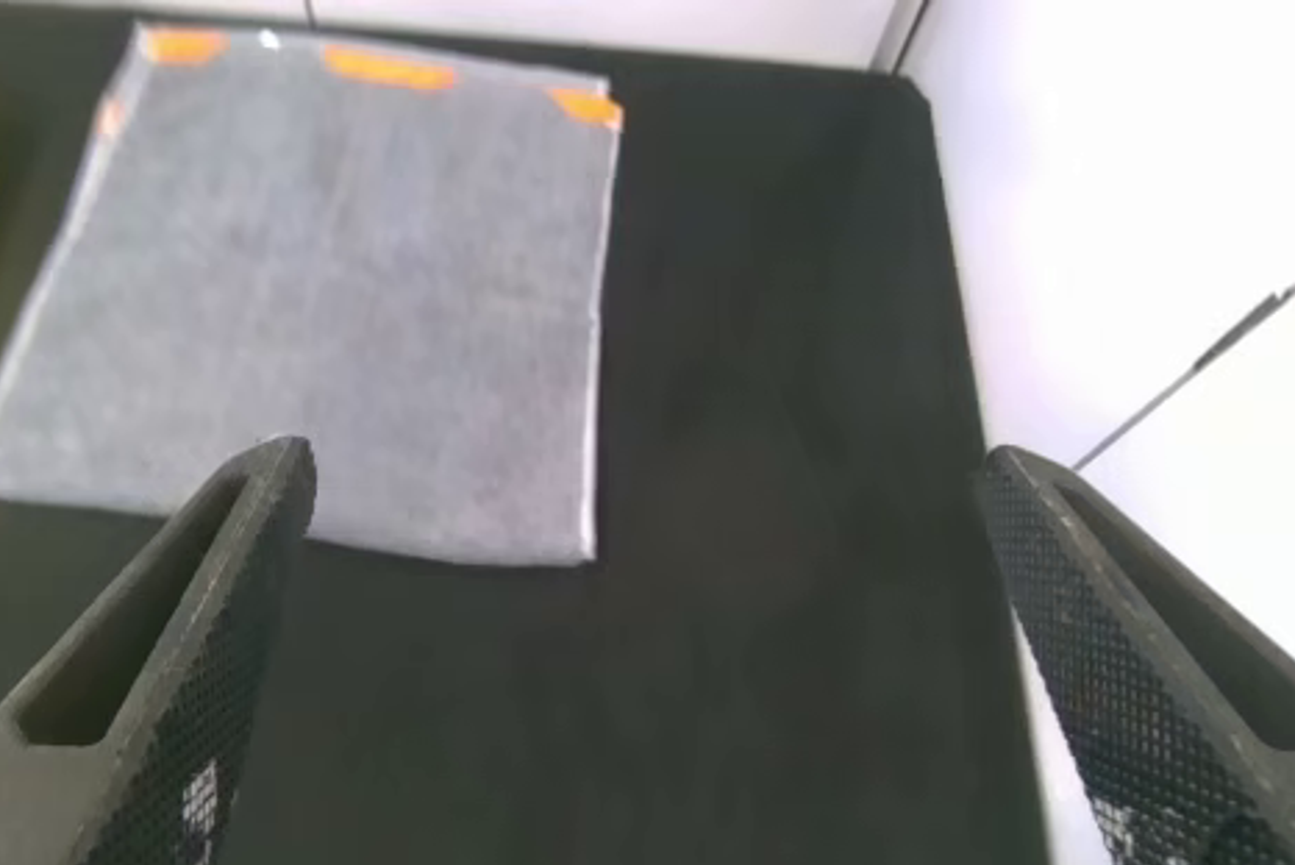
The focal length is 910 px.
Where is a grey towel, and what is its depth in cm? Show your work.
Pixel: (323, 268)
Endpoints: (54, 252), (596, 327)
Apparent size = √((596 − 54)² + (327 − 252)²) = 547 px
Actual size ≈ 31.7 cm
Depth = focal length × actual size ÷ apparent size = 910 × 31.7 ÷ 547 = 52.7 cm
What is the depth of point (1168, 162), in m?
0.37
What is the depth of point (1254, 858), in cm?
7.4
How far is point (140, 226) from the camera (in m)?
0.53
